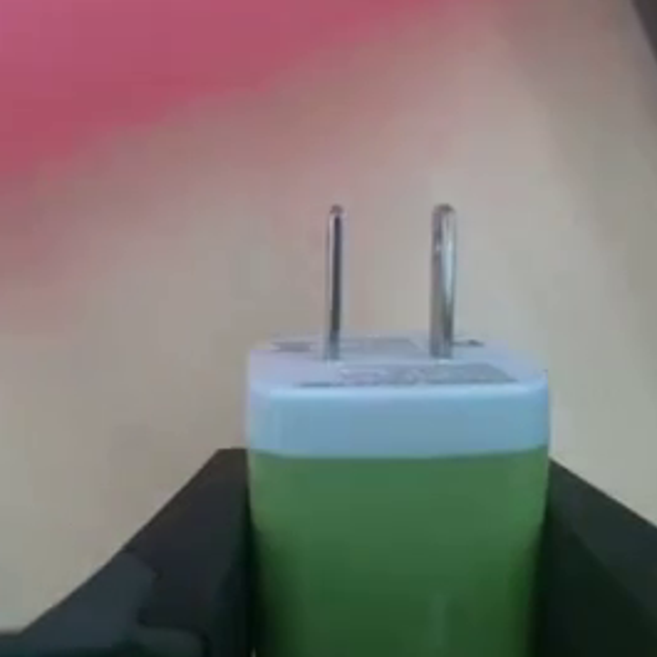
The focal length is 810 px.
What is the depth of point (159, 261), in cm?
19.3
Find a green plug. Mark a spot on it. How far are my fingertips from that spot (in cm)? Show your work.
Where the fingertips would meet: pixel (386, 509), depth ≈ 10.9 cm
Green plug: pixel (390, 544), depth ≈ 8.5 cm
Ahead = object depth − fingertip depth = 8.5 − 10.9 = -2.4 cm
Right of the fingertips ≈ -0.2 cm
Down from the fingertips ≈ 0.0 cm
Straight-line distance = √(ahead² + right² + down²) = √((-2.4)² + (-0.2)² + 0.0²) = 2.4 cm
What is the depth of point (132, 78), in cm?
19.4
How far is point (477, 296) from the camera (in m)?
0.196
